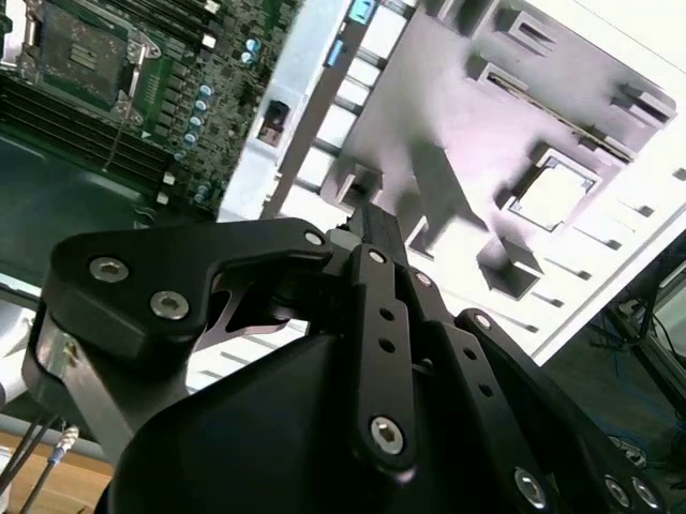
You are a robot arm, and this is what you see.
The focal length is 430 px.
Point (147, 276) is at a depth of 7.9 centimetres.
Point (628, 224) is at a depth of 39.1 centimetres.
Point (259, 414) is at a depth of 6.6 centimetres.
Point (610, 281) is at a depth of 42.3 centimetres.
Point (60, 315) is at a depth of 7.2 centimetres.
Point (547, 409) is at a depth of 9.7 centimetres.
